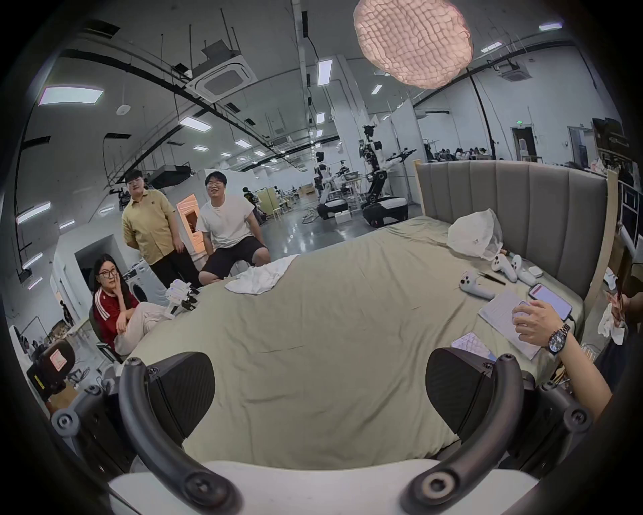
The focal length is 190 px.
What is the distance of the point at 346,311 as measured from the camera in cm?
60.8

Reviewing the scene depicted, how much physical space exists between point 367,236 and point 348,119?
5761 millimetres

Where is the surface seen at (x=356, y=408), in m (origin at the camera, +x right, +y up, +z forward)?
(0.071, -0.309, 0.309)

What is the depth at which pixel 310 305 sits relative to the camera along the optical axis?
70.3cm

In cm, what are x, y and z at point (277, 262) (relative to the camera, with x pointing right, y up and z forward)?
(-28.8, -2.8, 120.5)

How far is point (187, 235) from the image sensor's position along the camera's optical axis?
567.1cm

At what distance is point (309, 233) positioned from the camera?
3742 mm

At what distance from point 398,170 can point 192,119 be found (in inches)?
185.91

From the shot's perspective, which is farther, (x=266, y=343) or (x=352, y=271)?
(x=352, y=271)

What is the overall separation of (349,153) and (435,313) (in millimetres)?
6044

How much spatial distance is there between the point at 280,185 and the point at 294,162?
104.3cm

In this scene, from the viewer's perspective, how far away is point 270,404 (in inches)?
14.05

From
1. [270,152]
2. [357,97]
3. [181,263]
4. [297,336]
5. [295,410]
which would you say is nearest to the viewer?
[295,410]

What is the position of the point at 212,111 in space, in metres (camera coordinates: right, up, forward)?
(-2.667, 3.569, 3.208)

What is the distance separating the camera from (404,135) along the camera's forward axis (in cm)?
256.2

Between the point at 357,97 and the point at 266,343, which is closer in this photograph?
the point at 266,343

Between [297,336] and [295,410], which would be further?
[297,336]

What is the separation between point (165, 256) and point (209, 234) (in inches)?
19.71

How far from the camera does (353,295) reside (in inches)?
26.62

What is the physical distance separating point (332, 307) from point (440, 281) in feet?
1.287

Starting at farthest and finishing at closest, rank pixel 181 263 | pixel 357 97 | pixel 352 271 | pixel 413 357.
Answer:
1. pixel 357 97
2. pixel 181 263
3. pixel 352 271
4. pixel 413 357

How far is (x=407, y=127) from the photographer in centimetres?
235.4

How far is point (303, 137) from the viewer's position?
6646 mm
